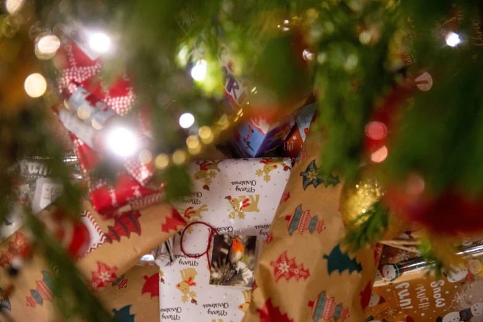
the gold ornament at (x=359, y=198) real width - 5.2 cm
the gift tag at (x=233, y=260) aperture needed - 5.9 cm
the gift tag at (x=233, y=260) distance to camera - 59.7 cm
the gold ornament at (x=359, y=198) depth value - 48.1 cm
